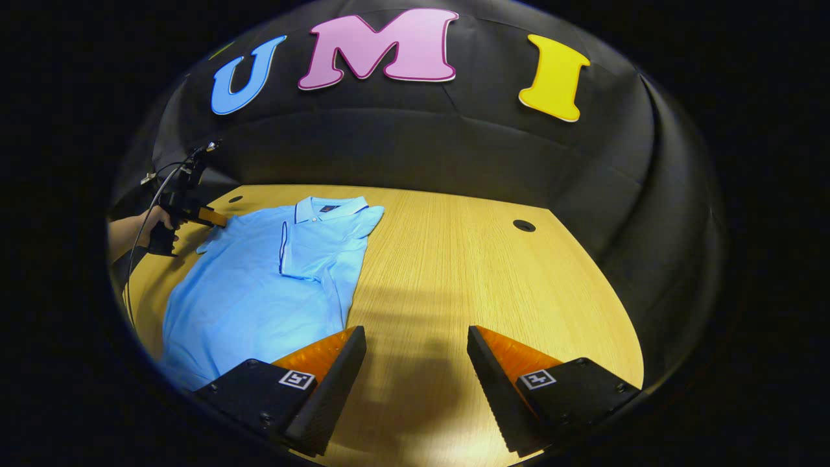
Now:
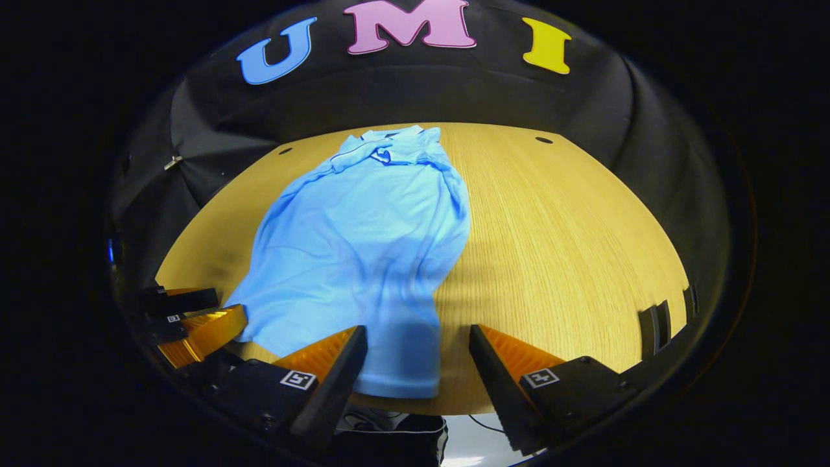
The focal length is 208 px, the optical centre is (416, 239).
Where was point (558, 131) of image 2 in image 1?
[546, 205]
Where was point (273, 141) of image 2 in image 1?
[234, 179]
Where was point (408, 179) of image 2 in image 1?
[286, 302]
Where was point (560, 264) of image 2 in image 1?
out of view
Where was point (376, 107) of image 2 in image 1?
[326, 162]
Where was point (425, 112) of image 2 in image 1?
[381, 173]
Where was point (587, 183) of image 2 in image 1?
[563, 315]
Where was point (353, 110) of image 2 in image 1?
[303, 162]
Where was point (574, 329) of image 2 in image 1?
out of view
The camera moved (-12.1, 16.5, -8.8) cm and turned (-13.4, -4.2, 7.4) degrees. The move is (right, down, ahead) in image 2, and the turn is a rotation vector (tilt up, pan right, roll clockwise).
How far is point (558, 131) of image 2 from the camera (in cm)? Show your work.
Match in image 1: (546, 205)
Lens distortion: too large to triangulate
Depth by eye: about 53.1 cm
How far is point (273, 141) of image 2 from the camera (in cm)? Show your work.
Match in image 1: (234, 179)
Lens distortion: too large to triangulate
Depth by eye: about 62.5 cm
